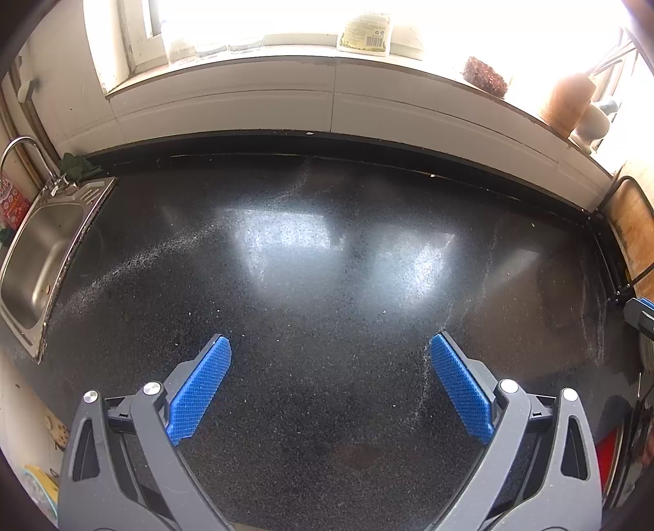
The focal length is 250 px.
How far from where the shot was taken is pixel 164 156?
388 mm

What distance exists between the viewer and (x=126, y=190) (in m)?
0.345

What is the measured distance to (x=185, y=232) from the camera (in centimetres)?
30.2

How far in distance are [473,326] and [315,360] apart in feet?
0.620

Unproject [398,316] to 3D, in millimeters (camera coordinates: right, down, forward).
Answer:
(77, 54, 262)

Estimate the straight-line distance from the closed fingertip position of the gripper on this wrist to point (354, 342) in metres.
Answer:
0.125

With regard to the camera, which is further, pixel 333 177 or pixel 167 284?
pixel 333 177

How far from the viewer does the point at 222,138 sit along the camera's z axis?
0.364 m

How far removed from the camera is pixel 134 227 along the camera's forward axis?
30.2 cm

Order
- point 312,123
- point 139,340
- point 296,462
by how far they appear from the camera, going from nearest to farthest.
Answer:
1. point 296,462
2. point 139,340
3. point 312,123

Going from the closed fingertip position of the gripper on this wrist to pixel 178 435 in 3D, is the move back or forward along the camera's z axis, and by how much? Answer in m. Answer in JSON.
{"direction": "back", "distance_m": 0.074}

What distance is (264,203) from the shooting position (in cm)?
33.2

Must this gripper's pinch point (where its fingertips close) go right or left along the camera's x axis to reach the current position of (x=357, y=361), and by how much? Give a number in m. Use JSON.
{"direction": "right", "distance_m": 0.030}

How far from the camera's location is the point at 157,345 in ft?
0.732

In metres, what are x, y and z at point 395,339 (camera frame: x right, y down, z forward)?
(0.070, 0.077, 0.249)

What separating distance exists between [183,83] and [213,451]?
499 mm

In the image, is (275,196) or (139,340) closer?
(139,340)

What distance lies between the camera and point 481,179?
374mm

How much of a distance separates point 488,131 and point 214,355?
1.498 ft

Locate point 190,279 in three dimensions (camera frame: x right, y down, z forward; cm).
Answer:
(-16.3, 1.6, 26.7)

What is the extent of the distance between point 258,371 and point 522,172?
53.9 centimetres

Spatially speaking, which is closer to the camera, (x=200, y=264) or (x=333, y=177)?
(x=200, y=264)

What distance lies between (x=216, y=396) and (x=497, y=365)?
31.5cm

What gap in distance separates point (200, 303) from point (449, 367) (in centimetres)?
25.2

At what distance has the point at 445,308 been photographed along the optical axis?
0.882ft

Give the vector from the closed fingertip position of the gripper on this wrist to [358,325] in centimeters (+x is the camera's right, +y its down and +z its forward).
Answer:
(3.2, 2.6, 12.4)

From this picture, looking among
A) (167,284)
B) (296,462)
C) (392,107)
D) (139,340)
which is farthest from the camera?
(392,107)
